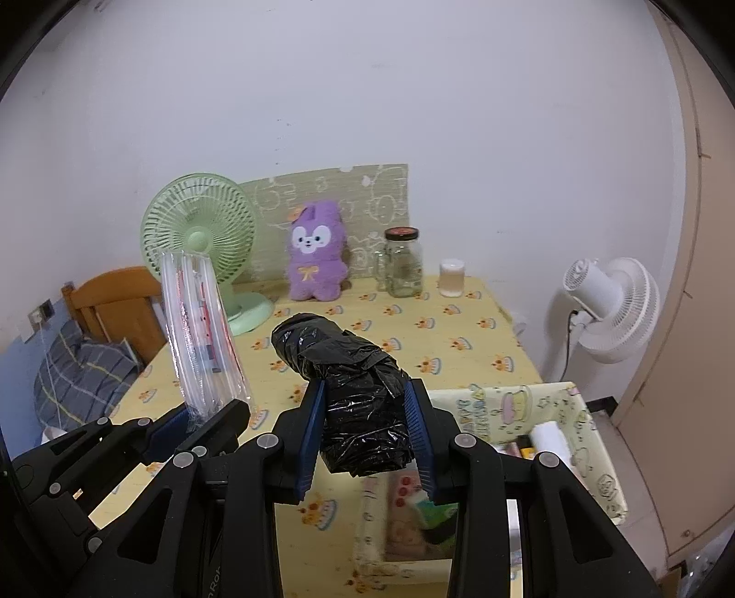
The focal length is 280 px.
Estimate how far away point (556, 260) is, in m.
0.648
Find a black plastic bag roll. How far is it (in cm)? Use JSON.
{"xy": [366, 430], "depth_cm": 11.4}
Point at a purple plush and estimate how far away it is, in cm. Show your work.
Location: (317, 268)
Edge pixels: (289, 250), (342, 250)
Size in the image = 342 - 289 = 53 px
Real size: about 11.8 cm
Depth = focal length * real size / size in the image = 280 * 11.8 / 53 = 62.3 cm
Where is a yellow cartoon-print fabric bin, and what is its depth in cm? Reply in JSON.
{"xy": [501, 414], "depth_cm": 23.3}
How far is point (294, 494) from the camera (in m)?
0.064
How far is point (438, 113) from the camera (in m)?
0.500
